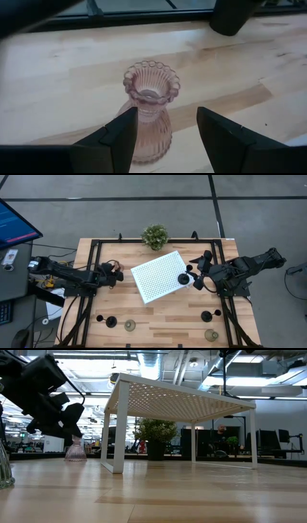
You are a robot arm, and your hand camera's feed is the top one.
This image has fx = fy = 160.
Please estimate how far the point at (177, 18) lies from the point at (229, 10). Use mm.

110 millimetres or so.

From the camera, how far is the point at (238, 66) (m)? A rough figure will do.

Maybe 0.29 metres.

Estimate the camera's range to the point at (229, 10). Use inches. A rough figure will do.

It's 12 inches away.

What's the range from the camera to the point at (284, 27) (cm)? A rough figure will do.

Roughly 43 centimetres from the viewpoint.

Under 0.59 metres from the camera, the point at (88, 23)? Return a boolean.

true

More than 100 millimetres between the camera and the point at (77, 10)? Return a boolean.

true

